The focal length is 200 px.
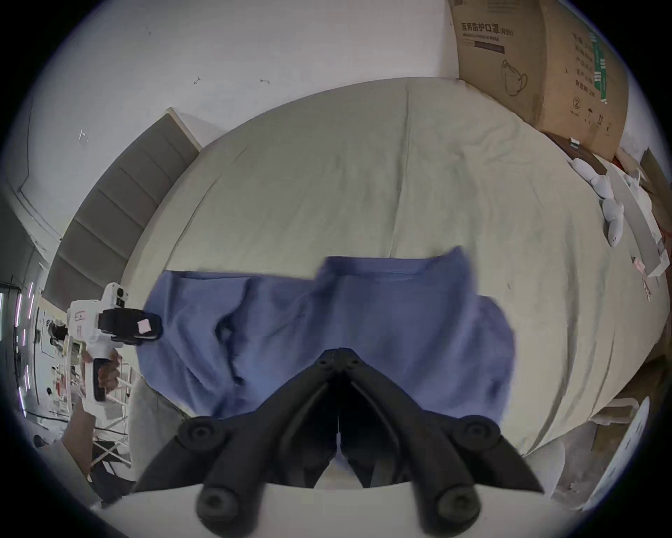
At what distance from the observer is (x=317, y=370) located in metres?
0.082

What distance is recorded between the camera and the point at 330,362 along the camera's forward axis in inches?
3.53

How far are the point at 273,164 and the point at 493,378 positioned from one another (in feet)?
1.662

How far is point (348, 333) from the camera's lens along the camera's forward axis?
174 mm

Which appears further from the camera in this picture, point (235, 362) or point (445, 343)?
point (235, 362)

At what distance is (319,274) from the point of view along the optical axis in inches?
8.58

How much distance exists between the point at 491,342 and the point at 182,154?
4.606ft

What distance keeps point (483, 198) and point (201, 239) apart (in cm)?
49.0

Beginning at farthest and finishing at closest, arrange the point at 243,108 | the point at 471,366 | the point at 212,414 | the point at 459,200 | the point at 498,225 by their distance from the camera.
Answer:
the point at 243,108
the point at 459,200
the point at 498,225
the point at 212,414
the point at 471,366

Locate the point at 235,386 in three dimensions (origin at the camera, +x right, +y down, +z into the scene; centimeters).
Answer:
(-10.8, 12.6, 17.2)

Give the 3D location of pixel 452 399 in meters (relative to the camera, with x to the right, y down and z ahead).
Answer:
(0.098, 0.110, 0.126)

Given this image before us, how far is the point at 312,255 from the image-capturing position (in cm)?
23.9

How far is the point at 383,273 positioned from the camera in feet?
0.643

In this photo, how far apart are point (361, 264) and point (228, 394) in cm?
20.4

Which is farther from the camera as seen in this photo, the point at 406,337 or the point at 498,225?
the point at 498,225

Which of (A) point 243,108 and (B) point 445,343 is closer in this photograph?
(B) point 445,343

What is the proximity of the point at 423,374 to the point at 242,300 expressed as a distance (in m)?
0.208

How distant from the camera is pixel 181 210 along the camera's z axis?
476mm

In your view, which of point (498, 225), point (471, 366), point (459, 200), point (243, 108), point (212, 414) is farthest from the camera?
point (243, 108)

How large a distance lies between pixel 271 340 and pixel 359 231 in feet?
0.519

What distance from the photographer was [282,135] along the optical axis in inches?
18.70

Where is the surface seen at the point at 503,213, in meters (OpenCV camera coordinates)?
(0.213, -0.071, 0.188)

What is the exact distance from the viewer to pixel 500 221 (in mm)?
186
